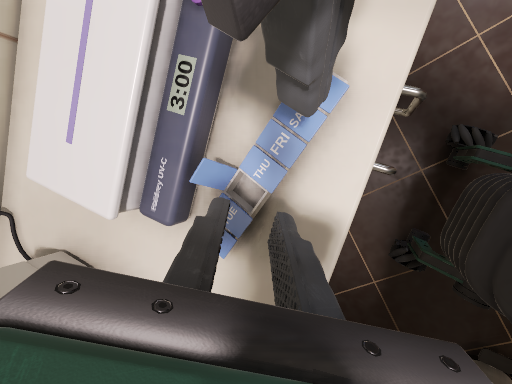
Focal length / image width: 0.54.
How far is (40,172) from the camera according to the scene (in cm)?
28.5

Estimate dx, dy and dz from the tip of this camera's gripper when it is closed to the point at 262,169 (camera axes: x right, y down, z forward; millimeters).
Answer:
(10, -40, 68)

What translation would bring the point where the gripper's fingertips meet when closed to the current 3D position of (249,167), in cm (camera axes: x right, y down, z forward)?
(-0.2, -4.2, 7.3)

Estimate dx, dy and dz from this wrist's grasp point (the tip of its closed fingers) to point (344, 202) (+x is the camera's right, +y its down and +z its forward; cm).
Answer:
(8.2, -1.0, 6.5)

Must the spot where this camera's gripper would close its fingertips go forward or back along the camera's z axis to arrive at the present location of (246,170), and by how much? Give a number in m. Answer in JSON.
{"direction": "forward", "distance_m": 0.074}

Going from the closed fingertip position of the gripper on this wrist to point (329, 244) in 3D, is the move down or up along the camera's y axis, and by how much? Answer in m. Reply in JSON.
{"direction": "down", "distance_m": 0.028}

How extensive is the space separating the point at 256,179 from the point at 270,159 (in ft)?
0.073

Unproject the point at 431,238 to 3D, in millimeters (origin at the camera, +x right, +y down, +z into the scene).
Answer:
(610, 162, 981)

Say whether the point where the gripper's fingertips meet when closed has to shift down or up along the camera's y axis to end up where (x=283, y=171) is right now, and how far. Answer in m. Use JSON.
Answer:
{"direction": "up", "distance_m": 0.037}

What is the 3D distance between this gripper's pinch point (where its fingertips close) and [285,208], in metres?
0.092

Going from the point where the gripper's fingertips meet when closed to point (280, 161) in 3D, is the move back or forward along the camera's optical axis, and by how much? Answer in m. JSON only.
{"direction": "forward", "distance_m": 0.061}

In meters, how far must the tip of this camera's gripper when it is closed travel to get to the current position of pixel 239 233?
0.086

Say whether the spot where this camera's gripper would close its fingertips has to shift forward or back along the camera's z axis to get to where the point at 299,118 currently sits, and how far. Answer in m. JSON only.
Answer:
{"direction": "forward", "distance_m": 0.052}

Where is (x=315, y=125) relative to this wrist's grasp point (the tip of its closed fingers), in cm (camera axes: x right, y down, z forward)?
(5.3, -7.4, 4.7)

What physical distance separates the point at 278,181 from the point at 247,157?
36 millimetres

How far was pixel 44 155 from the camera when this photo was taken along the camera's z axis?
280mm

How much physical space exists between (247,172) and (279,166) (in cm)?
3.1

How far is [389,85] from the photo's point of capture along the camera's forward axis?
0.747 feet

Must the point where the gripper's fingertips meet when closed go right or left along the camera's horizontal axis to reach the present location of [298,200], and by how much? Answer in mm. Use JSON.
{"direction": "right", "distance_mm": 44}

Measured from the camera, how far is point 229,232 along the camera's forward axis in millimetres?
292
